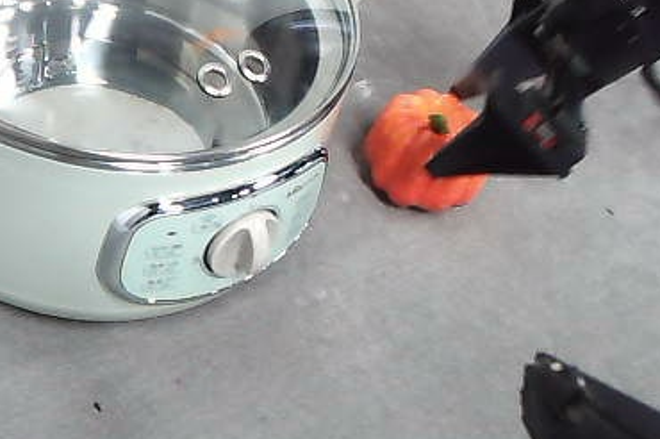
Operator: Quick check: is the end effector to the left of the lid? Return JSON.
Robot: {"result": false}
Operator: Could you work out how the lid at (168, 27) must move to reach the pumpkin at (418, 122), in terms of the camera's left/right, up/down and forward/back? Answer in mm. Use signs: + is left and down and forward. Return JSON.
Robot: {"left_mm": -155, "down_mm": 55, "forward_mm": 17}
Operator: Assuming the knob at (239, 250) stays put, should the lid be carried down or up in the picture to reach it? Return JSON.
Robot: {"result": "down"}
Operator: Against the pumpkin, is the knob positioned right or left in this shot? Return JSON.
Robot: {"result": "left"}
